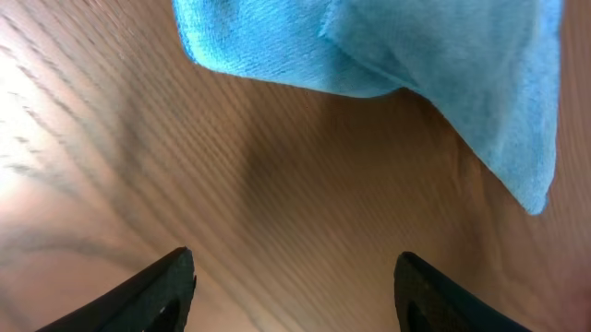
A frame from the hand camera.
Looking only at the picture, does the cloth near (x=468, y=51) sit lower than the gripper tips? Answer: no
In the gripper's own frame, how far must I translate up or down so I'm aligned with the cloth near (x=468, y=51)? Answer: up by 6.0 cm
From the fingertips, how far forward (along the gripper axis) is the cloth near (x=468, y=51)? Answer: 10.3 cm
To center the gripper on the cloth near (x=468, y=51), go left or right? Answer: right
